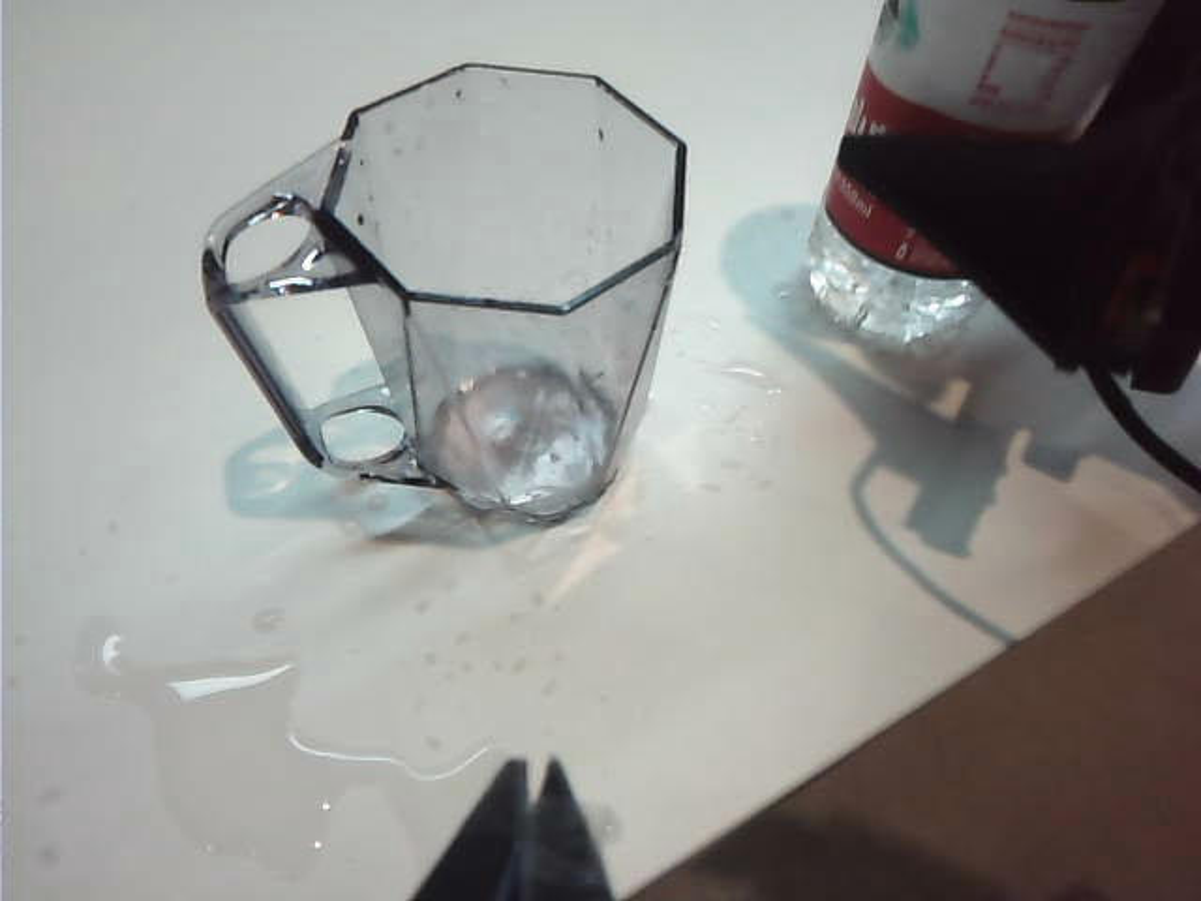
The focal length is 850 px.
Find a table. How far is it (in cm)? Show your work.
Position in the image: (789, 564)
Edge pixels: (14, 450), (1136, 450)
Apparent size = 1136 − 14 = 1122 px
Physical size ≈ 35.4 cm
Distance from the camera = focal length × physical size ÷ apparent size = 850 × 35.4 ÷ 1122 = 26.8 cm
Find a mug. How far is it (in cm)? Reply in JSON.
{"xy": [492, 303], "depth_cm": 16.7}
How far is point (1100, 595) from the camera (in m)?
0.253
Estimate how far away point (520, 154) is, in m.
0.219
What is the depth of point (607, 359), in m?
0.192
